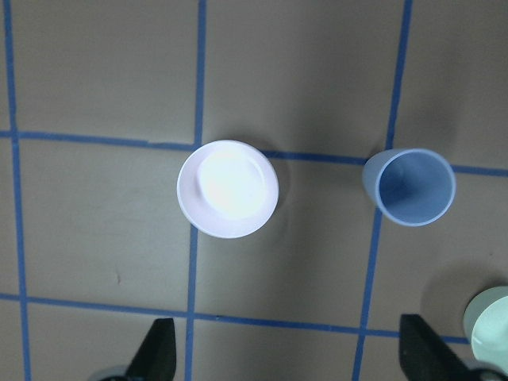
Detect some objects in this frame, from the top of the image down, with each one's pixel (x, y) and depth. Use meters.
blue cup: [411, 186]; 0.455 m
light green cup: [485, 321]; 0.498 m

